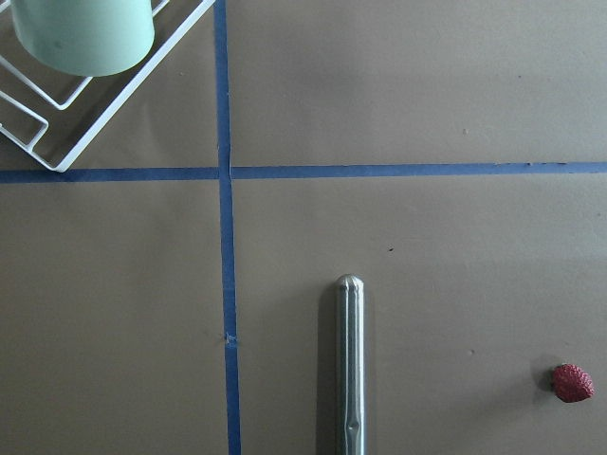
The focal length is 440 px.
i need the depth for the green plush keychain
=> not visible
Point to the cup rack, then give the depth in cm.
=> [56, 114], 33.3 centimeters
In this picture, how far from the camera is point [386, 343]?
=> 37.2 centimeters
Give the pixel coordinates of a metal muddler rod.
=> [351, 366]
